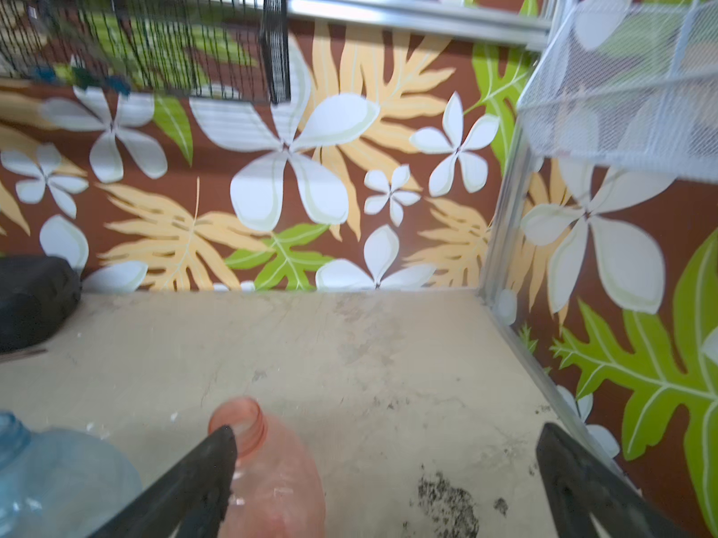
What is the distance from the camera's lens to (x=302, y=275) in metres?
0.566

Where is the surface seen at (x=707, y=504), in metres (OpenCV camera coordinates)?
(0.299, 0.189, 0.234)

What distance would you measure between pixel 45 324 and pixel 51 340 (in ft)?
0.077

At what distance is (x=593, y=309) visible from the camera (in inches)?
13.90

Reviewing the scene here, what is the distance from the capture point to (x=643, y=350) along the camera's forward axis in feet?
0.949

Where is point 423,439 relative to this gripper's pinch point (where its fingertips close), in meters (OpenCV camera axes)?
(0.057, 0.110, 0.206)

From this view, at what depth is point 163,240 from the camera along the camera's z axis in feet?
1.720

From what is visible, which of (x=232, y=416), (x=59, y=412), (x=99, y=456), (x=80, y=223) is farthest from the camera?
(x=80, y=223)

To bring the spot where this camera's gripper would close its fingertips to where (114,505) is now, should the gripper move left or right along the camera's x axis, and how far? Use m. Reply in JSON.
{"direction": "left", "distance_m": 0.147}

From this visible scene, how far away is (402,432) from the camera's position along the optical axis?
30.7 cm

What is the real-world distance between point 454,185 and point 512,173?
0.314 feet

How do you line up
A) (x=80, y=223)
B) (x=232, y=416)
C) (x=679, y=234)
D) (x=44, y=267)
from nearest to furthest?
(x=232, y=416) → (x=679, y=234) → (x=44, y=267) → (x=80, y=223)

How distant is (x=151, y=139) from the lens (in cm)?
45.9

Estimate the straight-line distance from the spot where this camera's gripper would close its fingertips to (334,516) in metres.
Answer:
0.203

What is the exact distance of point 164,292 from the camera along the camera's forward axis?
52.1cm

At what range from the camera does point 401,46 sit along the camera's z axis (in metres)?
0.420

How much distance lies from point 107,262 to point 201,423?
370mm

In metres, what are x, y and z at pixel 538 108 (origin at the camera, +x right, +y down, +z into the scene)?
(0.273, -0.226, 0.434)

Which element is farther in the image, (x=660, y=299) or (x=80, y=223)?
(x=80, y=223)

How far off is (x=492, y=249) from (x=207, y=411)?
1.615 feet

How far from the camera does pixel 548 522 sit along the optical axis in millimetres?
237

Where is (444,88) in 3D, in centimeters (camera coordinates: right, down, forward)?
(13.0, -25.3, 44.5)

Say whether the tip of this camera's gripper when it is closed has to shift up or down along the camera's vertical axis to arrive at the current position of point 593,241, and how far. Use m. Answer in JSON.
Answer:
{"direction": "up", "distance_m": 0.083}

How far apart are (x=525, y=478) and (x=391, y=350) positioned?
0.641ft

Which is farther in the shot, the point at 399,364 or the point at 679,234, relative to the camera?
the point at 399,364

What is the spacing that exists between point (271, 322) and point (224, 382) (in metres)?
0.113

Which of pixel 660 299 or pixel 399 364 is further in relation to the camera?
pixel 399 364
